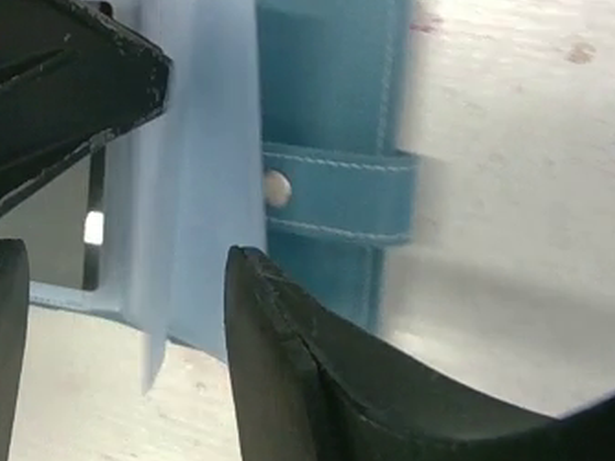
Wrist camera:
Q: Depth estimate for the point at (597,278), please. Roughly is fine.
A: around 21 cm
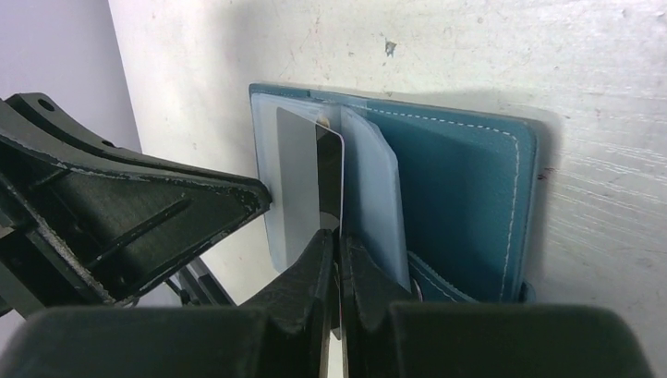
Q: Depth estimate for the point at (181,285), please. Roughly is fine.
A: around 50 cm
